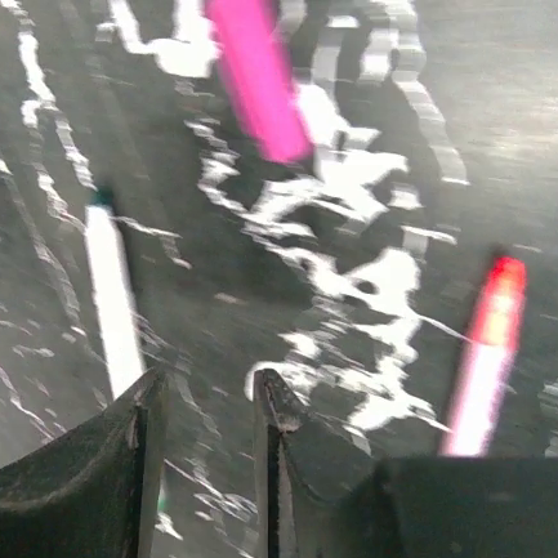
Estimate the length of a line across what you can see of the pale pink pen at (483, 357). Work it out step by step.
True span ≈ 1.5 cm
Edges: (464, 353), (510, 364)
Apparent span = √((510 − 464)² + (364 − 353)²) = 47 px
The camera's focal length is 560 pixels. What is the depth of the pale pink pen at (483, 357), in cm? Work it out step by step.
Depth = focal length × true span / apparent span = 560 × 1.5 / 47 = 17.9 cm
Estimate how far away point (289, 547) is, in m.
0.08
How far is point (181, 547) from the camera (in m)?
0.25
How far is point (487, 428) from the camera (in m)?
0.19
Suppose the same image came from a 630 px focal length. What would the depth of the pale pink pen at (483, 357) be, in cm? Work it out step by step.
Depth = focal length × true span / apparent span = 630 × 1.5 / 47 = 20.1 cm
